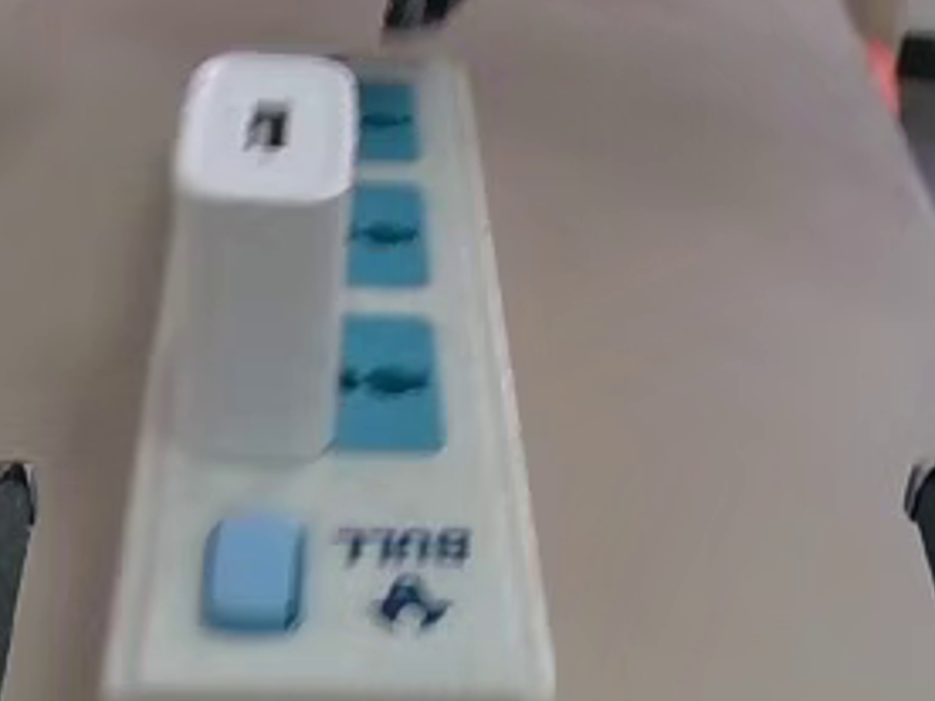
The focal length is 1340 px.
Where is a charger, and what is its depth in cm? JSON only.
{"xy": [259, 242], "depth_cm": 17.3}
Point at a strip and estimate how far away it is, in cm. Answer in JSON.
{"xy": [330, 529], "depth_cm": 18.9}
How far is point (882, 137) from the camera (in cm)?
35.0
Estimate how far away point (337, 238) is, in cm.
17.5
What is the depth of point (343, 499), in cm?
19.3
